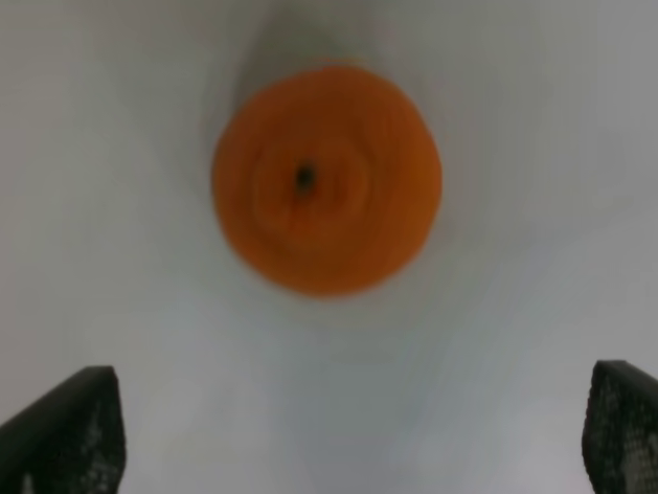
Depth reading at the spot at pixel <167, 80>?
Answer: 280 mm.
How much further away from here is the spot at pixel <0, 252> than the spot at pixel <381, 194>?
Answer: 66 mm.
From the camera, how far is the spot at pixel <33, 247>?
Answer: 287 mm.
